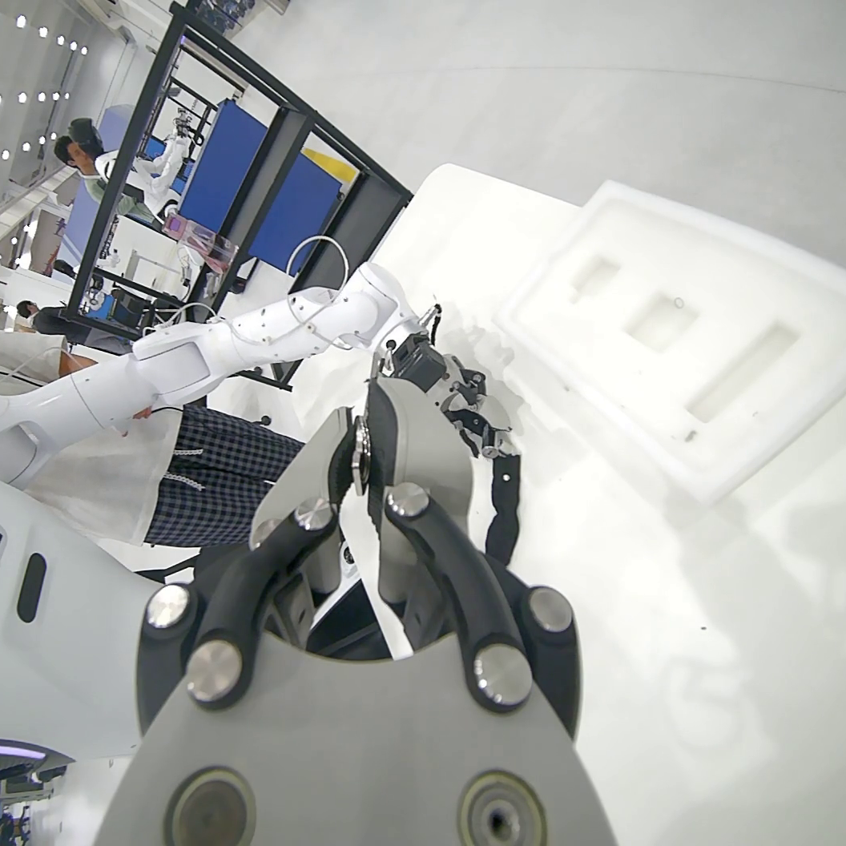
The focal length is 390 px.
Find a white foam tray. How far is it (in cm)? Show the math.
Pixel: (713, 339)
Edges: (613, 421), (771, 237)
Size in the image = sqrt((771 - 613)**2 + (421 - 237)**2) = 243 px
True size ~ 20.4 cm
Distance from the camera = focal length * true size / size in the image = 390 * 20.4 / 243 = 32.7 cm
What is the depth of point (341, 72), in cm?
304.0
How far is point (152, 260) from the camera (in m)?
4.033
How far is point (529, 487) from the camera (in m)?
0.448
